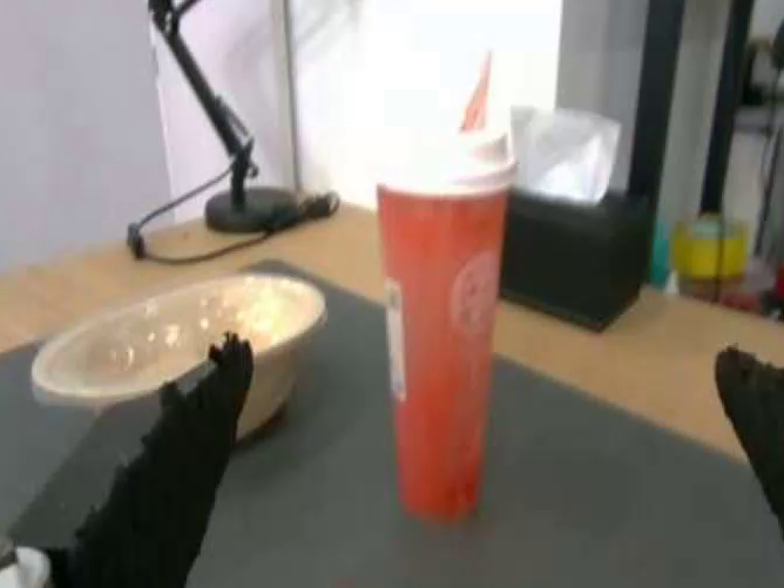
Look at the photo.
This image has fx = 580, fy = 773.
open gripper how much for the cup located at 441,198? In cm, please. approximately 6.4 cm
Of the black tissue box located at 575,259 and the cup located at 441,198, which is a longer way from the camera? the black tissue box
